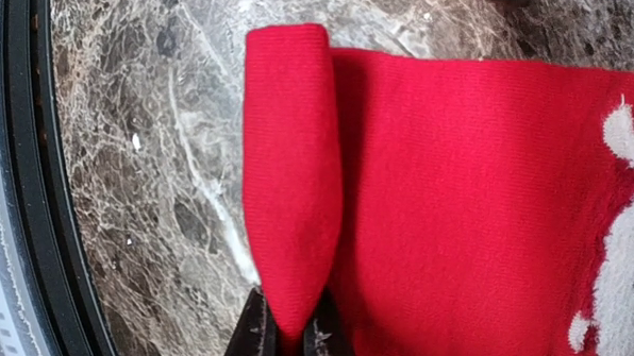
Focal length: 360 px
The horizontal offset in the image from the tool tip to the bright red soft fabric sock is 4 centimeters to the right.
